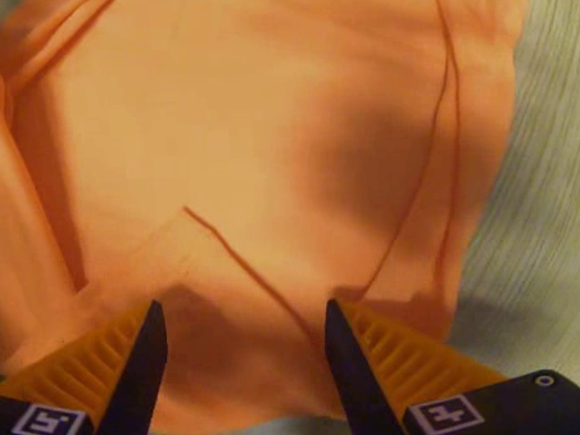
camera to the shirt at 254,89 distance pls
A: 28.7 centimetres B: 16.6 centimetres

B: 16.6 centimetres

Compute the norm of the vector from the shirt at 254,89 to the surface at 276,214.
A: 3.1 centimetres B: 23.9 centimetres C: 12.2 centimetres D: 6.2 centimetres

D: 6.2 centimetres

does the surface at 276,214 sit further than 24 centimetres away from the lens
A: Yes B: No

B: No

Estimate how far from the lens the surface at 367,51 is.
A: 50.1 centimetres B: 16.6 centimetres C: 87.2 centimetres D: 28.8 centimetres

B: 16.6 centimetres

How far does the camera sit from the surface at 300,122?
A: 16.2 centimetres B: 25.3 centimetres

A: 16.2 centimetres

